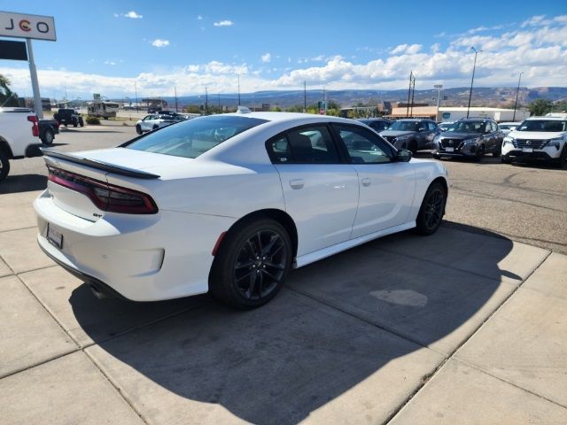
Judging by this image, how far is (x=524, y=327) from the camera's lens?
10.6 ft

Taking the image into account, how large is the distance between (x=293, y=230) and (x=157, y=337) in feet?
4.49

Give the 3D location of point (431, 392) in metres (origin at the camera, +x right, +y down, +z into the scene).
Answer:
(0.89, 1.08, 2.47)

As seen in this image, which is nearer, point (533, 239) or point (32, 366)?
point (32, 366)

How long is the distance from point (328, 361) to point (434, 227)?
11.2 ft

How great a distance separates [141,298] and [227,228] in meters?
0.74

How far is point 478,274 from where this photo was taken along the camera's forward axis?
4.23 meters

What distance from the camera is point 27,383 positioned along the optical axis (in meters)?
2.45

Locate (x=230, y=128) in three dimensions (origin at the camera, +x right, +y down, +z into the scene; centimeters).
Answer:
(-46, -72, 357)

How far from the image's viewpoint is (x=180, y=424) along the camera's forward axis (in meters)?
2.16

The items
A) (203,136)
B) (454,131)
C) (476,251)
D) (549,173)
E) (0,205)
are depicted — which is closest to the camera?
(203,136)

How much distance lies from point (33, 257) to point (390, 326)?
12.1 ft

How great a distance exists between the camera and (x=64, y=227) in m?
2.88

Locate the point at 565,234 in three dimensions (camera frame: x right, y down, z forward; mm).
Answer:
(3917, 301, 5734)

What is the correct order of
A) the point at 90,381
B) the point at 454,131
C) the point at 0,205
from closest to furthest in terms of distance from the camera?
the point at 90,381, the point at 0,205, the point at 454,131

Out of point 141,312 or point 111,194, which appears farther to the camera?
point 141,312

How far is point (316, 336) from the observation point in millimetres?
3031

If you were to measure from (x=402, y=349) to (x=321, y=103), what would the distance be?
57.3 meters

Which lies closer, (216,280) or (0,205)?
(216,280)

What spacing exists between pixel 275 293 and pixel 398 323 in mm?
1027

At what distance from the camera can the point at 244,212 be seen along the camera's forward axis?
3.06 meters

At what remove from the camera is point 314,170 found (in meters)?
3.63

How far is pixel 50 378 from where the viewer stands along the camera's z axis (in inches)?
98.2
